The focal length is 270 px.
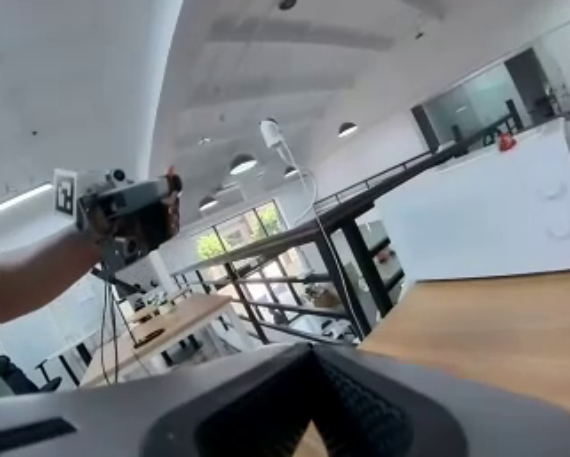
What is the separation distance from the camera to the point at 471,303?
0.46m

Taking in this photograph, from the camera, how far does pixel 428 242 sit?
0.58 metres

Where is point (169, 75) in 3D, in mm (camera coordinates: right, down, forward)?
(-731, -928, 1468)

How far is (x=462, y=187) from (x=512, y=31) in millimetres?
6377

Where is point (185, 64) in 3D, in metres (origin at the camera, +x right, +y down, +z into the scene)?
(-0.622, -0.976, 1.435)

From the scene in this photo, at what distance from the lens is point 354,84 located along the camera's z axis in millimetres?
6500

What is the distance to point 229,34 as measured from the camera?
10.396 ft

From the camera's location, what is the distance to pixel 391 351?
46.8 cm

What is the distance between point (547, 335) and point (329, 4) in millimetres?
4617

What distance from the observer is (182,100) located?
5.933 feet

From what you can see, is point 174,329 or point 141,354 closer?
point 141,354

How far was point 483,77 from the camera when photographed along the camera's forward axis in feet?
16.41

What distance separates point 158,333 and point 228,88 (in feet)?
13.53

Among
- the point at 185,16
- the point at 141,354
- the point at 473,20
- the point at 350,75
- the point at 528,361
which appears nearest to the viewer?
the point at 528,361

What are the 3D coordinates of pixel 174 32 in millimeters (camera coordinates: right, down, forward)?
(-586, -981, 1144)

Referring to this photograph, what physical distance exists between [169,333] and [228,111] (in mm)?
4421

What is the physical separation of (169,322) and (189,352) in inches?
76.69

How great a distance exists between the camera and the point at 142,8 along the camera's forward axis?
1.54 metres

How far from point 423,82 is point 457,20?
166.0cm

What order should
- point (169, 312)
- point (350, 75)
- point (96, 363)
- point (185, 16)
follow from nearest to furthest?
point (185, 16) < point (96, 363) < point (169, 312) < point (350, 75)

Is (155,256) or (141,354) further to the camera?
(155,256)

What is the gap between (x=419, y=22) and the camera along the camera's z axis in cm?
429.1

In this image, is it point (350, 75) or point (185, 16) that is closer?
point (185, 16)
